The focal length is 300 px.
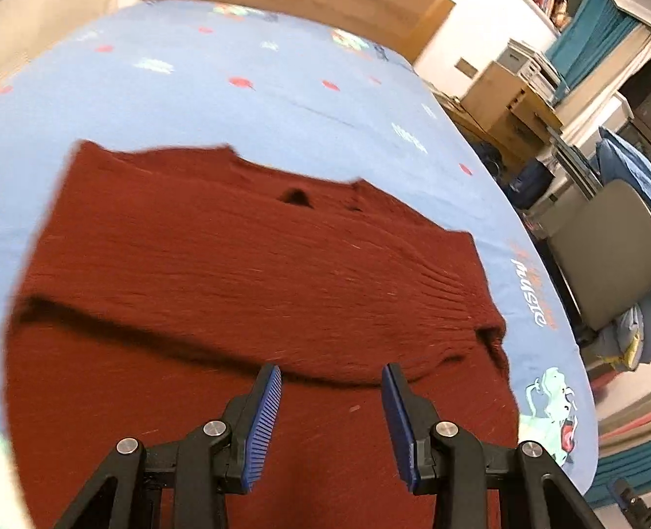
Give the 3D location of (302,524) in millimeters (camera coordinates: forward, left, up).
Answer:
(170, 19, -205)

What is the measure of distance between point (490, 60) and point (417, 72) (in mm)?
559

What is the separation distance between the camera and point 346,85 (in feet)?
2.439

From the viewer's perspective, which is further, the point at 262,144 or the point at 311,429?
the point at 262,144

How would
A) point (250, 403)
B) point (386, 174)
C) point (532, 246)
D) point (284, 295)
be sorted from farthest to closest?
1. point (532, 246)
2. point (386, 174)
3. point (284, 295)
4. point (250, 403)

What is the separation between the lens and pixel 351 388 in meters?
0.252

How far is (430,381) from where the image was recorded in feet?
0.937

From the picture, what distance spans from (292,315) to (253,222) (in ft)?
0.328

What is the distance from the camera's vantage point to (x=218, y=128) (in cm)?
40.6

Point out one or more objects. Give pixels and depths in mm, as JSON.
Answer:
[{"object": "dark red knit sweater", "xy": [239, 276], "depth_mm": 247}, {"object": "blue bedspread", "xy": [239, 109], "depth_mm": 456}]

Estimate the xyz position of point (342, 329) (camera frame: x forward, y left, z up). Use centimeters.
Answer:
(26.3, -1.5, -5.8)

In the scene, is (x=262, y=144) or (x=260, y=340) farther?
(x=262, y=144)

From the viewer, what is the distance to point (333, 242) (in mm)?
310

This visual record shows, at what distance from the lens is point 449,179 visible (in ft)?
2.101

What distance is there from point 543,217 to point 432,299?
1.747 m

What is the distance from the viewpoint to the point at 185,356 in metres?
0.211

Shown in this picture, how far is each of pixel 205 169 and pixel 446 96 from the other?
6.239ft

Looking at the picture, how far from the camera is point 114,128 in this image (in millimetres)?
329
